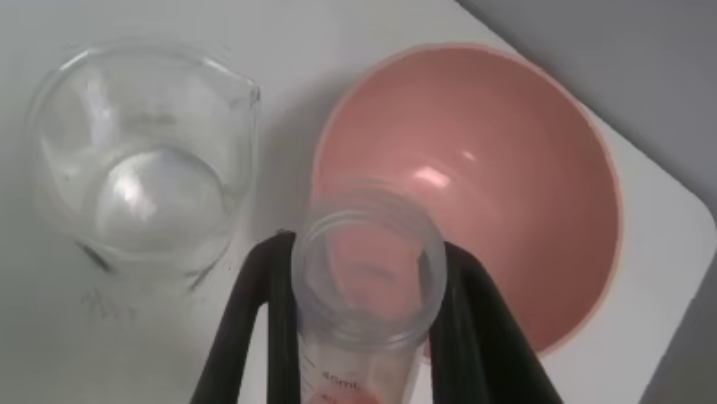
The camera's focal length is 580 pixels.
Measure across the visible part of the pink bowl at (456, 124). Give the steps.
Physical span ≈ 14.5 cm
Opposite edges: (358, 84), (614, 264)
Apparent span = √((614 - 358)² + (264 - 84)²) = 313 px
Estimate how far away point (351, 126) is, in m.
0.269
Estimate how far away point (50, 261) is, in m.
0.286
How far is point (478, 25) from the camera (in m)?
0.350
